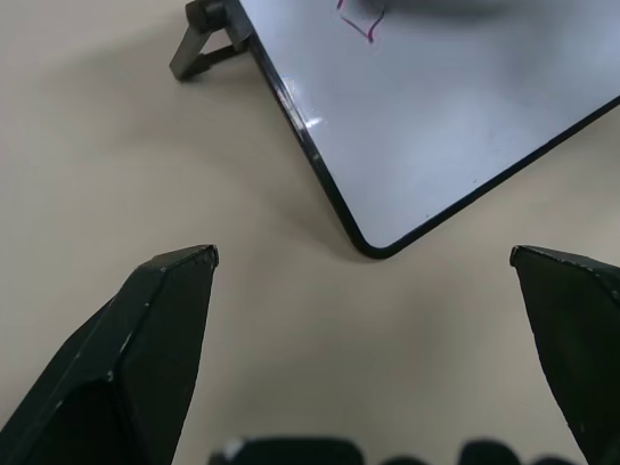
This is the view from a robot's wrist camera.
Is the separation between pixel [206, 299] and the camera under 24 centimetres? Return a boolean.
Answer:
True
Estimate the camera's range to pixel [546, 166]. Measure in cm. Digits only.
Answer:
23.2
Pixel [162, 448] — depth? Measure in cm. Digits only.
Answer:
7.1
